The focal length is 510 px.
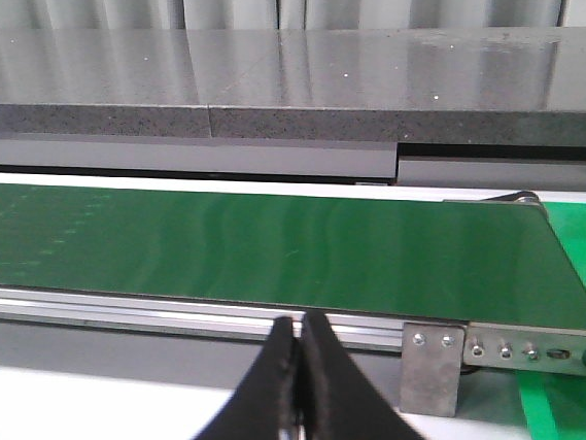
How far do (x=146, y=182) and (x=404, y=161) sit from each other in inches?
12.60

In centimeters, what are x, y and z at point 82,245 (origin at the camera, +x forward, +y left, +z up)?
(37.5, 15.4, -1.9)

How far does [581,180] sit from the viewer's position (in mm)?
591

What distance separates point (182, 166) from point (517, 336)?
480mm

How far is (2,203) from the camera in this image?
0.44 metres

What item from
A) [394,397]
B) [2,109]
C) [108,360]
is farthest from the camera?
[2,109]

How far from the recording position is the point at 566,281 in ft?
1.04

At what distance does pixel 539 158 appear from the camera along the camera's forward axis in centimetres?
59.1

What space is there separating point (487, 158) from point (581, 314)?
1.126ft

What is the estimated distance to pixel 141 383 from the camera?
1.155 ft

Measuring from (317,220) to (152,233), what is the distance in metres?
0.13

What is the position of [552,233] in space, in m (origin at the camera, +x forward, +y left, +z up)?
(0.372, -0.189, -0.010)

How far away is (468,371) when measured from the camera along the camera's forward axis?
0.31 metres

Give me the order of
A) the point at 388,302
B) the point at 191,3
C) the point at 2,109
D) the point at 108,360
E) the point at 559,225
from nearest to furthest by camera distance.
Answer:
the point at 388,302
the point at 108,360
the point at 559,225
the point at 2,109
the point at 191,3

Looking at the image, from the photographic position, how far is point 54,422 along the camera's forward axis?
32.5 cm

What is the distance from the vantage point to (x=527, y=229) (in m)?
0.38

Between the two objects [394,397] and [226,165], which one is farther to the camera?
[226,165]

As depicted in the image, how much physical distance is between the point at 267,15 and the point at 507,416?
1082 millimetres

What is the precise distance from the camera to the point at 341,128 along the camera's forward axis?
58.7 cm

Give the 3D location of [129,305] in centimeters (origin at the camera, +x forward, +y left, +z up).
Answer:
(32.2, 10.3, -5.4)

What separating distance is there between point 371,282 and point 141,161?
0.43 meters

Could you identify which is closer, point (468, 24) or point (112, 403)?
point (112, 403)

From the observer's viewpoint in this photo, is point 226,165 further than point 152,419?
Yes
